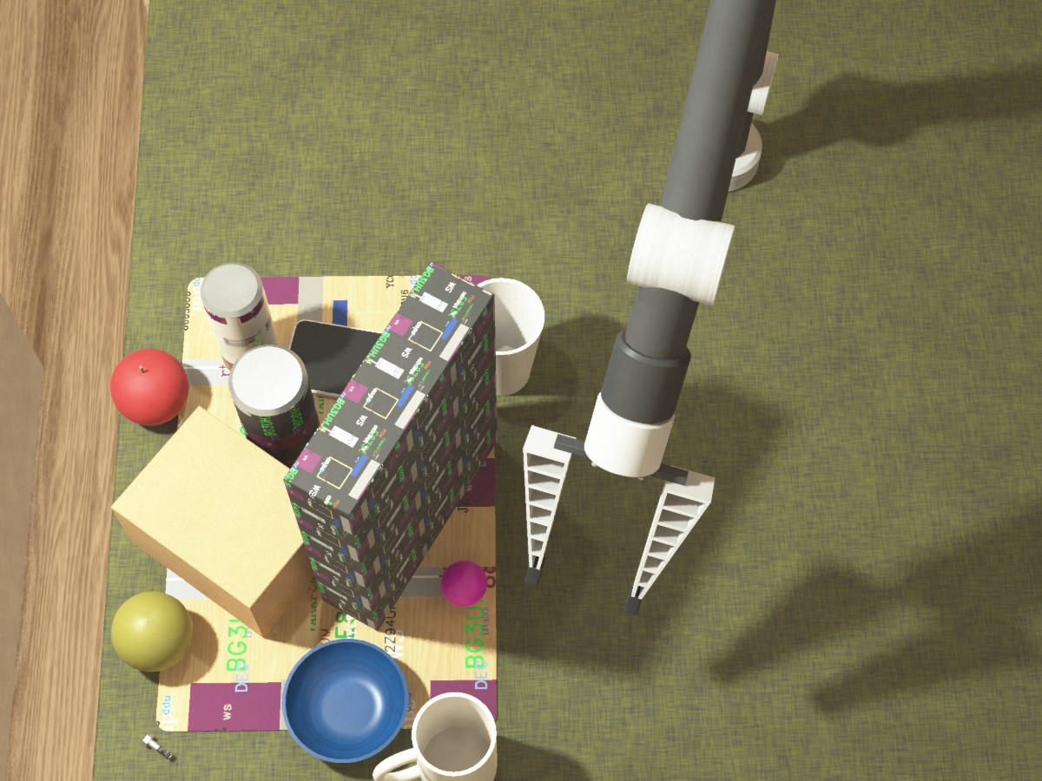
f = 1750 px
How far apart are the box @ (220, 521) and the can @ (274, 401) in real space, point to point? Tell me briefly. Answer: Around 0.4 feet.
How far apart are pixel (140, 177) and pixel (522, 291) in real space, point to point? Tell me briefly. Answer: Around 1.4 feet.
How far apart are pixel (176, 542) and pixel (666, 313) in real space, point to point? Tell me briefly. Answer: Around 1.6 feet.
